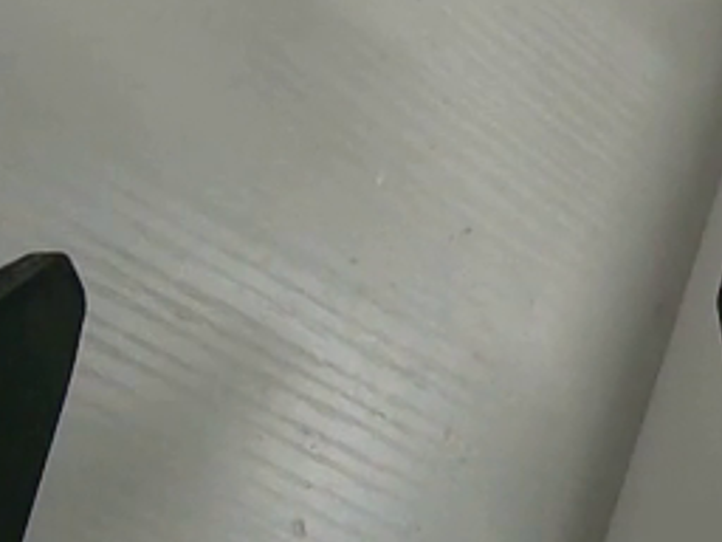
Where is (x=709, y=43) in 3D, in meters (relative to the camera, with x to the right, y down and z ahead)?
(0.089, -0.058, 0.272)

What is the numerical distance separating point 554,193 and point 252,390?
0.083m

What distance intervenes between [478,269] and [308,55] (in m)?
0.057

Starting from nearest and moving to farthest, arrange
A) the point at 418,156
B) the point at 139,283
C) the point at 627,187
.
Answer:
the point at 139,283 < the point at 418,156 < the point at 627,187

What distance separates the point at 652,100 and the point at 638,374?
6.6 centimetres

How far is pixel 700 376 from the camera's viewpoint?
235mm

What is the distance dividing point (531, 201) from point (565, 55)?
1.47 inches

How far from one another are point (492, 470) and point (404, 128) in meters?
0.072

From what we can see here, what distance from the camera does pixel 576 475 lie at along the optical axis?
238mm

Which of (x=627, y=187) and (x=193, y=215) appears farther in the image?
(x=627, y=187)

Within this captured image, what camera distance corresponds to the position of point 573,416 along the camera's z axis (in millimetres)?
239

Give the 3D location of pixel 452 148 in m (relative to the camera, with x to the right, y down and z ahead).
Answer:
(0.020, -0.026, 0.233)

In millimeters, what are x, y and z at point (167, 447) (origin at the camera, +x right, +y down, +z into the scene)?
(-34, 30, 200)

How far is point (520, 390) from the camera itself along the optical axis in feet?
0.768

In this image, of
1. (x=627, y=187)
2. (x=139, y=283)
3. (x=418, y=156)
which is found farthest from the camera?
(x=627, y=187)

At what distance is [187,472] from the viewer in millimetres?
201

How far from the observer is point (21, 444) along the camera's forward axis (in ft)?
0.454

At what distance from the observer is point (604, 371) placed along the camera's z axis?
0.245 meters

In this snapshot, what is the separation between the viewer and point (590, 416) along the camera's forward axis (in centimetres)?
24.2

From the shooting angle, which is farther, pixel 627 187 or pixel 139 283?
pixel 627 187

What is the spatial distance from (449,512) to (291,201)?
2.72 inches

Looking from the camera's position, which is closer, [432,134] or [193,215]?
[193,215]

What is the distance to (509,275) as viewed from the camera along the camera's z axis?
0.236m
